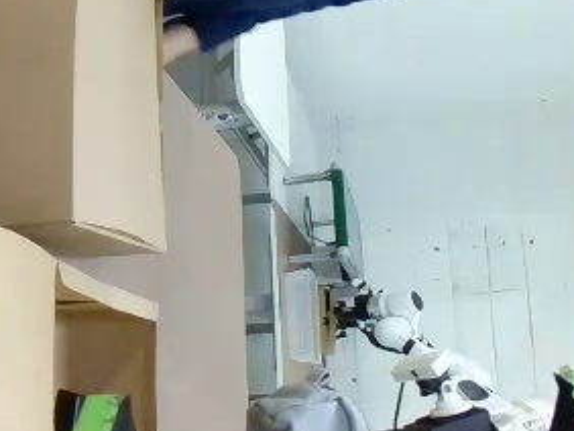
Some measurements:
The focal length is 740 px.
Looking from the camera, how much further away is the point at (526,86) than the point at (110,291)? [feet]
10.9
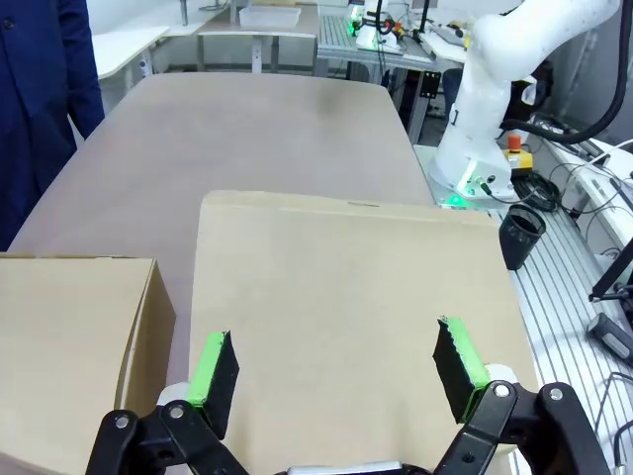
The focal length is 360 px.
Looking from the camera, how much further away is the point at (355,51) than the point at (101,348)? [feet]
4.1
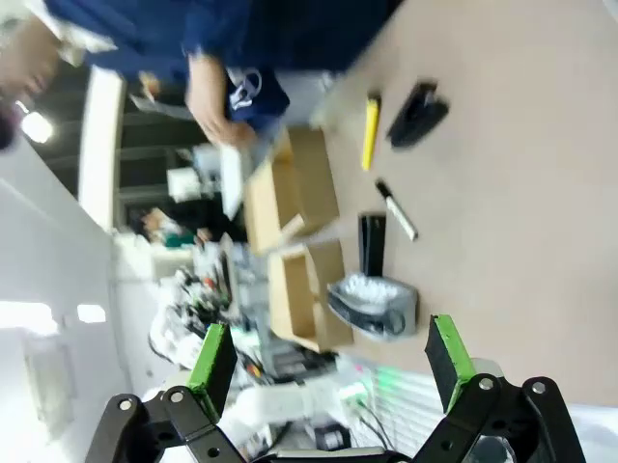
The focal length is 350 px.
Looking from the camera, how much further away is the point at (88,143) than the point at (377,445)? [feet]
12.3
